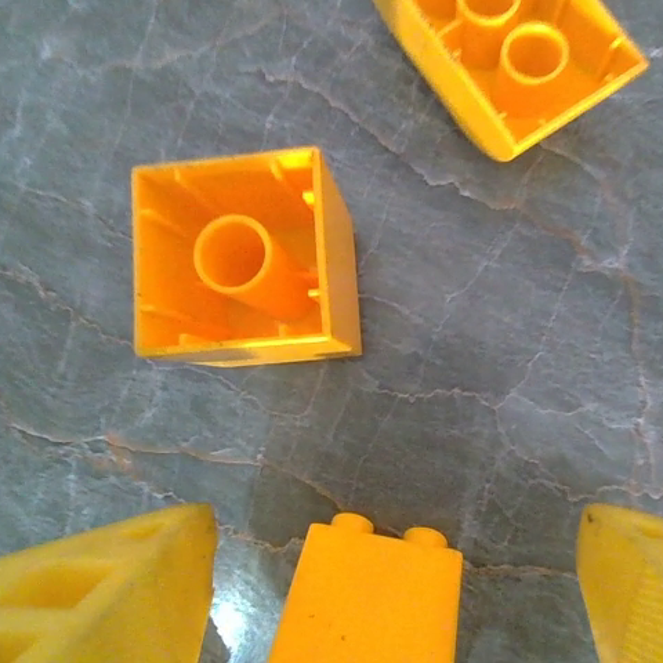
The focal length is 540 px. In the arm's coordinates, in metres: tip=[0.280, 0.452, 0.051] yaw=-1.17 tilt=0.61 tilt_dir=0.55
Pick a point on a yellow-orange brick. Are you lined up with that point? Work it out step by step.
Yellow-orange brick: pixel (370, 602)
Going straight down, the gripper lands at: (411, 502)
Gap right in the image ≈ -0.006 m
Gap up in the image ≈ -0.015 m
Image right, in the arm's axes = (cos(yaw), sin(yaw)) = (cos(-1.17), sin(-1.17)) = (0.390, -0.921)
Image up, in the arm's axes = (-sin(yaw), cos(yaw)) = (0.921, 0.390)
Move = gap right · image right + gap up · image up = -0.006 · (0.390, -0.921) + (-0.015) · (0.921, 0.390) = (-0.016, 0.000) m
Goal = tip + move = (0.280, 0.452) + (-0.016, 0.000) = (0.264, 0.452) m
Length of the move = √((-0.016)² + 0.000²) = 0.016 m
Lined up (within 0.02 m)? 0.016 < 0.02, so yes
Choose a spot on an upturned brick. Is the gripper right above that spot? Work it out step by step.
Upturned brick: pixel (243, 256)
Going straight down, the gripper lands at: (411, 502)
Gap right in the image ≈ -0.028 m
Gap up in the image ≈ 0.048 m
Image right, in the arm's axes = (cos(yaw), sin(yaw)) = (cos(-1.17), sin(-1.17)) = (0.390, -0.921)
Image up, in the arm's axes = (-sin(yaw), cos(yaw)) = (0.921, 0.390)
Move = gap right · image right + gap up · image up = -0.028 · (0.390, -0.921) + 0.048 · (0.921, 0.390) = (0.033, 0.045) m
Goal = tip + move = (0.280, 0.452) + (0.033, 0.045) = (0.313, 0.497) m
Length of the move = √(0.033² + 0.045²) = 0.056 m
Lined up (within 0.02 m)? 0.056 ≥ 0.02, so no
